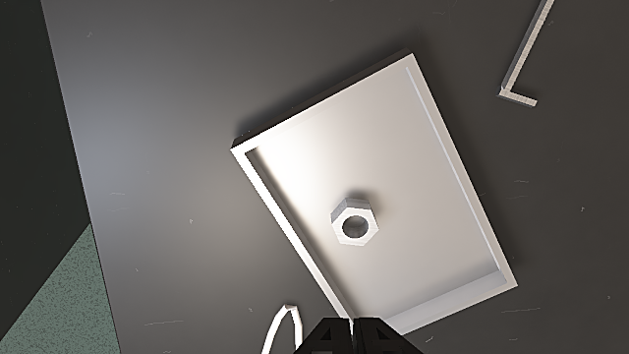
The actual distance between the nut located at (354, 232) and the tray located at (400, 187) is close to 2.0 inches.
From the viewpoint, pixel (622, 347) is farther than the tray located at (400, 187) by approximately 3.1 inches.
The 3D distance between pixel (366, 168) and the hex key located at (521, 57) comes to 5.3 inches.
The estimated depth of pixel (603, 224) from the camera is 16.6 inches.
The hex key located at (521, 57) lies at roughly 14.0 inches from the camera.
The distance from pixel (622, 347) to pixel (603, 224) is 5.6 inches.
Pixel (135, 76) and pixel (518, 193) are 12.0 inches apart.
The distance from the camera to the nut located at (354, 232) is 15.9 inches.
